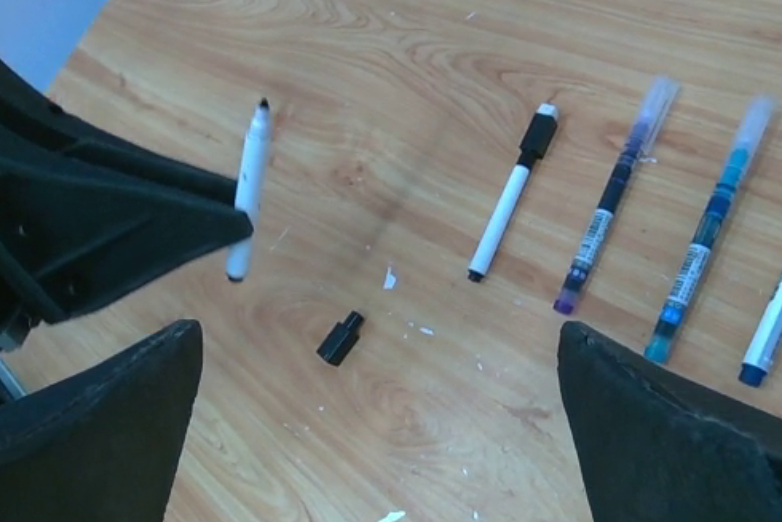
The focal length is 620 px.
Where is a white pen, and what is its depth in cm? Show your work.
Pixel: (541, 128)
Edge pixels: (472, 280), (552, 106)
Size in the image = √((552 - 472)² + (280 - 106)²) = 192 px
Real size ≈ 11.0 cm
Depth = focal length · real size / size in the image = 620 · 11.0 / 192 = 35.5 cm
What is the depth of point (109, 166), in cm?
23.2
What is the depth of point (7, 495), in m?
0.073
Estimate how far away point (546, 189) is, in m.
0.353
